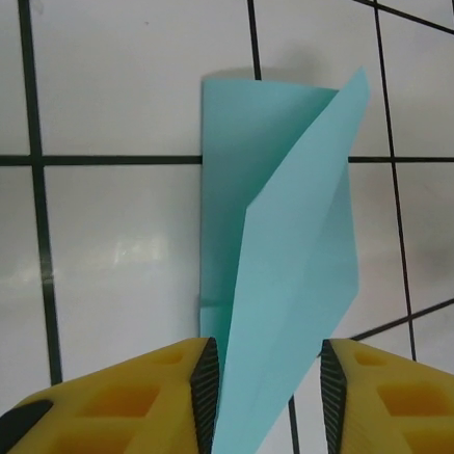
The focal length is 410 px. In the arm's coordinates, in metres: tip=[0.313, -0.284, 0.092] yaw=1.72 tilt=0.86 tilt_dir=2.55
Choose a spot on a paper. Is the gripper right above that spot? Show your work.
Paper: pixel (278, 245)
Spot straight below the gripper: (138, 317)
Gap right in the picture ≈ 0.047 m
Gap up in the picture ≈ 0.028 m
Picture right, in the arm's axes = (cos(yaw), sin(yaw)) = (cos(1.72), sin(1.72)) = (-0.149, 0.989)
Picture up, in the arm's axes = (-sin(yaw), cos(yaw)) = (-0.989, -0.149)
Move = gap right * picture right + gap up * picture up = 0.047 * (-0.149, 0.989) + 0.028 * (-0.989, -0.149) = (-0.035, 0.042) m
Goal = tip + move = (0.313, -0.284) + (-0.035, 0.042) = (0.278, -0.242) m
Length of the move = sqrt((-0.035)^2 + 0.042^2) = 0.055 m
Lined up (within 0.02 m)? 0.055 >= 0.02, so no
